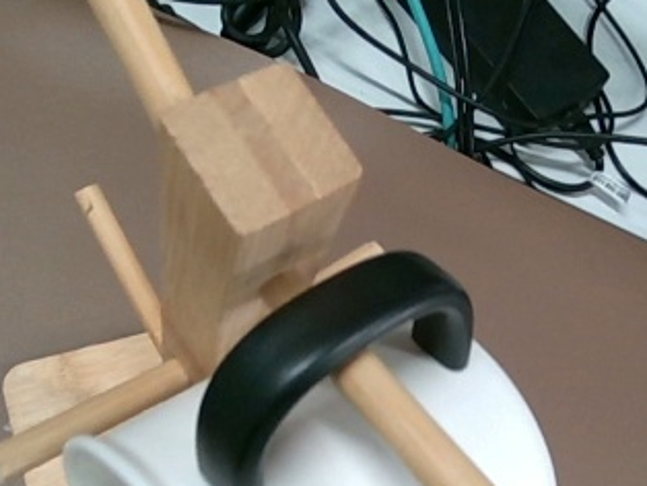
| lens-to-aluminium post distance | not visible |
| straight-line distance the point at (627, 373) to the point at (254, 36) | 34.2 centimetres |
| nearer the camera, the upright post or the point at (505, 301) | the upright post |
